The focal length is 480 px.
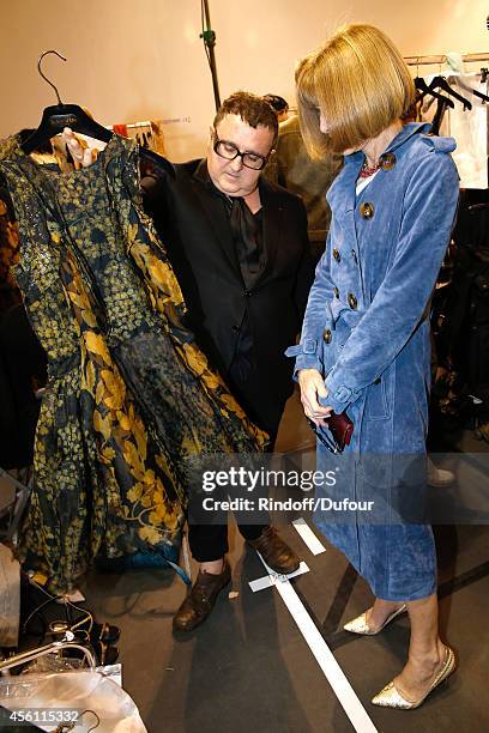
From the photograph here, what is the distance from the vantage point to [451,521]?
192 centimetres

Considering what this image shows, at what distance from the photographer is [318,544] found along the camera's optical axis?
190 centimetres

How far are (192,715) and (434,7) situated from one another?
3.96 meters

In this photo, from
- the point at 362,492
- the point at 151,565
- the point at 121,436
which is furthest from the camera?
the point at 151,565

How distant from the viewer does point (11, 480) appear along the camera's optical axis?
5.37ft

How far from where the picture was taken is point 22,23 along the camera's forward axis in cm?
299

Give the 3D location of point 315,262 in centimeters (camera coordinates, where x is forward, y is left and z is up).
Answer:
(169, -25, 36)

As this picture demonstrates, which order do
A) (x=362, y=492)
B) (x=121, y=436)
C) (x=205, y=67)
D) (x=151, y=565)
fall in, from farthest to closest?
(x=205, y=67)
(x=151, y=565)
(x=121, y=436)
(x=362, y=492)

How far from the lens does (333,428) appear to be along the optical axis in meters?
1.07

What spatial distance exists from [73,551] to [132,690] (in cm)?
44

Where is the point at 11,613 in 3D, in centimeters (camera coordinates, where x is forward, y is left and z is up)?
(150, 73, -77)

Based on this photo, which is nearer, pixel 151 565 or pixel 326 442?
pixel 326 442

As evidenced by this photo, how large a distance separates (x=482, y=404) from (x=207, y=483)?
1.50 m

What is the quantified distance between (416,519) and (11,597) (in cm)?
125

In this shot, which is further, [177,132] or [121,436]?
[177,132]

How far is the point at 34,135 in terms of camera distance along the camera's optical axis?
116cm

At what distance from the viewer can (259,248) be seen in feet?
4.54

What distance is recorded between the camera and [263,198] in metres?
1.39

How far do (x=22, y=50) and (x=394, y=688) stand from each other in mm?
3824

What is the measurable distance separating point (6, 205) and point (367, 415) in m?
1.01

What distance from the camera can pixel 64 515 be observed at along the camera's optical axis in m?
1.44

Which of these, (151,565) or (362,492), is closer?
(362,492)

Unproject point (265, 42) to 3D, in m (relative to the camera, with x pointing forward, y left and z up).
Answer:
(3.15, -0.14, 2.12)
